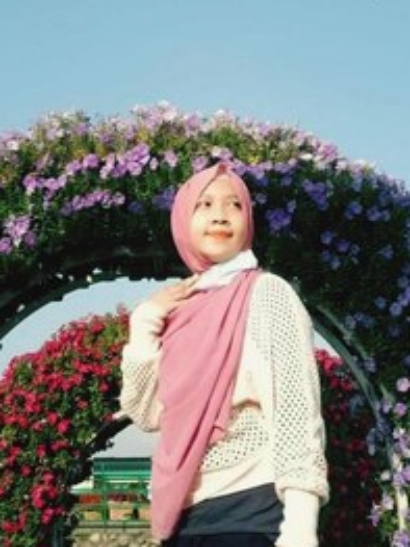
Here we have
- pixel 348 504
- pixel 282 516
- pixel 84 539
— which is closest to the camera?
pixel 282 516

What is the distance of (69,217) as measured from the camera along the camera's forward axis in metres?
6.95

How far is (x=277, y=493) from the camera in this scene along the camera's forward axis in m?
2.54

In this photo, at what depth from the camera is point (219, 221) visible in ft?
9.38

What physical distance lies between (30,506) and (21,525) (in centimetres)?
21

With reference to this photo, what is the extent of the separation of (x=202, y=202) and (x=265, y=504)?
789 millimetres

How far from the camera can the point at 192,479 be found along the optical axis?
260 centimetres

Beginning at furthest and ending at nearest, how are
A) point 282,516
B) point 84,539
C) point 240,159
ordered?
point 84,539, point 240,159, point 282,516

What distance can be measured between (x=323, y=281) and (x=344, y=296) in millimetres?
178

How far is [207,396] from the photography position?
2.59 metres

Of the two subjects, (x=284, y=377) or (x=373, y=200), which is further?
(x=373, y=200)

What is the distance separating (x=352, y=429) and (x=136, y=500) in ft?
30.5

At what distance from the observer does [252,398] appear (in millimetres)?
2632

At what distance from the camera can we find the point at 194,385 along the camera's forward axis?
2615mm

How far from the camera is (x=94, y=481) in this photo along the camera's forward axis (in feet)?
72.5

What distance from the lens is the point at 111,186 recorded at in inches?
273

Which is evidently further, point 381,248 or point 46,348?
point 46,348

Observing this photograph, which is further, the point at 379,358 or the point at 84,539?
the point at 84,539

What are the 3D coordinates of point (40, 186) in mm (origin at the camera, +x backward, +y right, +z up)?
(-6930, -1037, 550)

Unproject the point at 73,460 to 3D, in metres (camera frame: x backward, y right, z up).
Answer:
(-11.88, -1.38, -1.95)

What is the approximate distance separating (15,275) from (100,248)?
1.91 ft

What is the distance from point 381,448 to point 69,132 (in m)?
3.12

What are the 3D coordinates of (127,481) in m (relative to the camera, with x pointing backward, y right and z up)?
(-21.80, -1.49, -3.96)
